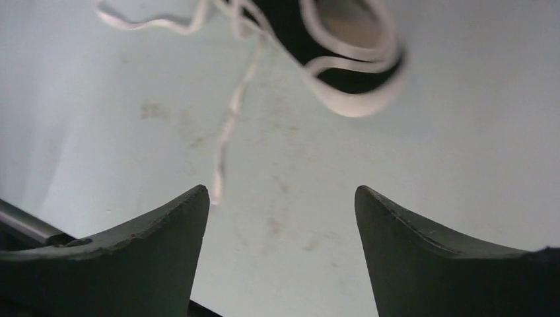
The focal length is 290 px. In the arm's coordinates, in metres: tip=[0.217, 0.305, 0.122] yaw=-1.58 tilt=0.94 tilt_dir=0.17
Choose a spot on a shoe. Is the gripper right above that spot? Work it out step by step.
Shoe: at (335, 34)
Where the gripper would land: (312, 183)
Offset right in the picture ≈ 0.026 m
Offset up in the picture ≈ 0.102 m
Picture right, in the arm's axes = (cos(yaw), sin(yaw)) = (cos(-1.58), sin(-1.58)) = (-0.009, -1.000)
Picture up, in the arm's axes = (-sin(yaw), cos(yaw)) = (1.000, -0.009)
Move = offset right · picture right + offset up · picture up = 0.026 · (-0.009, -1.000) + 0.102 · (1.000, -0.009) = (0.102, -0.027) m
Target = tip + move = (0.217, 0.305) + (0.102, -0.027) = (0.319, 0.278) m
Length of the move = √(0.102² + (-0.027)²) = 0.106 m
Lined up (within 0.02 m)? 0.106 ≥ 0.02, so no
